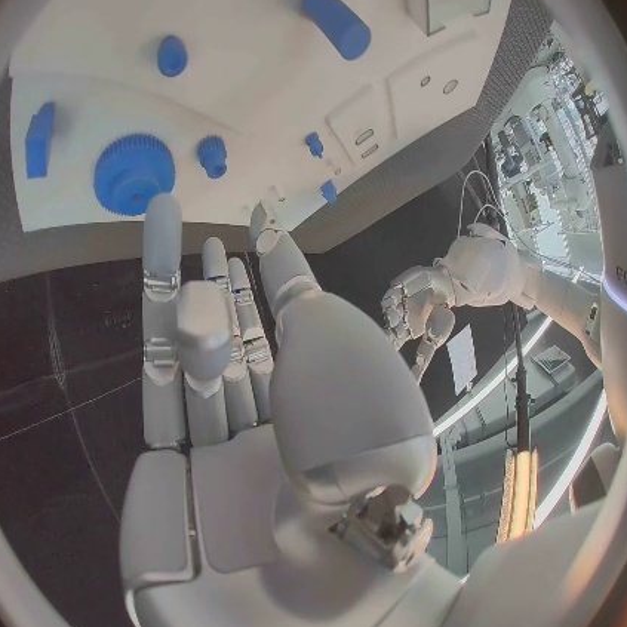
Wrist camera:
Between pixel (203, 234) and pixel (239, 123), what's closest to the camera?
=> pixel (239, 123)
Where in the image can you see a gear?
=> (132, 172)
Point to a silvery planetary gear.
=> not visible
